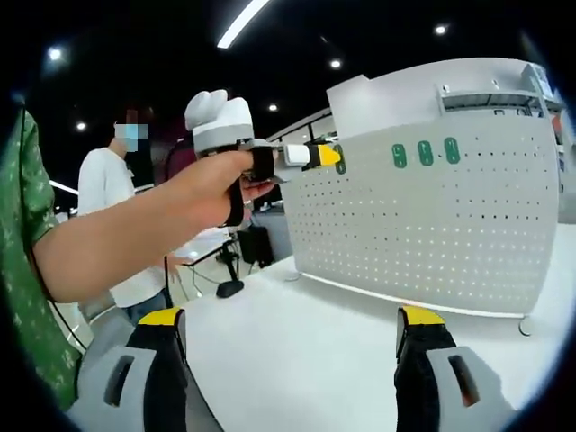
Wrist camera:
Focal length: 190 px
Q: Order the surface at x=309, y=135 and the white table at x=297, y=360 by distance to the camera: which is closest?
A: the white table at x=297, y=360
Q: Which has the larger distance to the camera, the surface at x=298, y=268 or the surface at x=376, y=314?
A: the surface at x=298, y=268
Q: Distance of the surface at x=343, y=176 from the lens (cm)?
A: 40.2 centimetres
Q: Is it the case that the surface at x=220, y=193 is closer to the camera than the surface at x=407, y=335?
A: no
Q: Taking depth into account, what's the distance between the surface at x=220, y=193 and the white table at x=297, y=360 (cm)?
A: 30.1 centimetres
